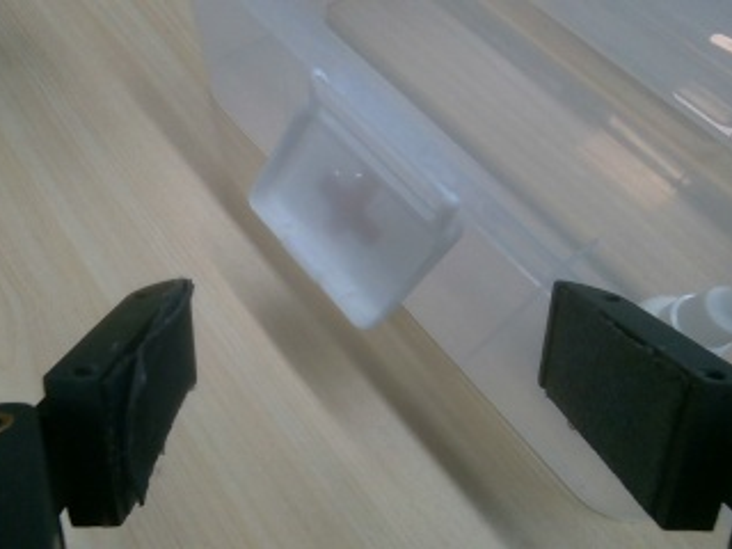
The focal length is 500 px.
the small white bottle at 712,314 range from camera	17 centimetres
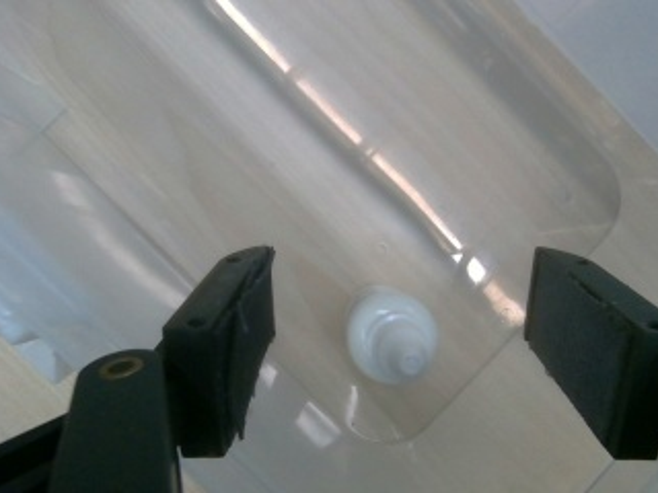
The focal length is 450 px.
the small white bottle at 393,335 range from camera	19 centimetres
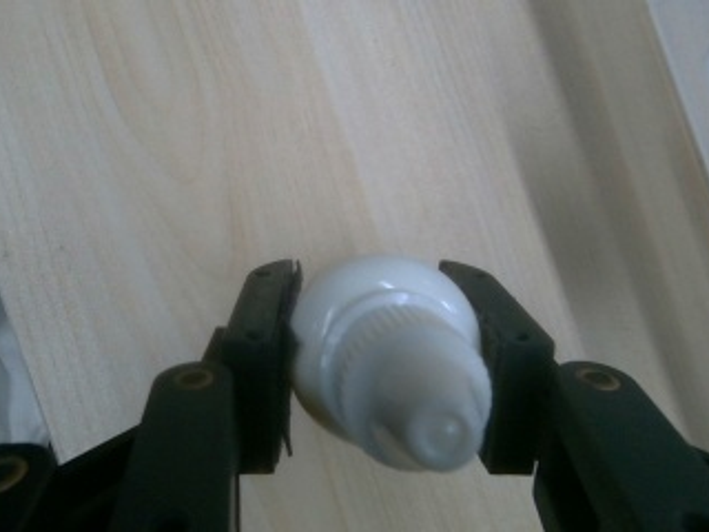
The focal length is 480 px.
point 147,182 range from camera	14 centimetres
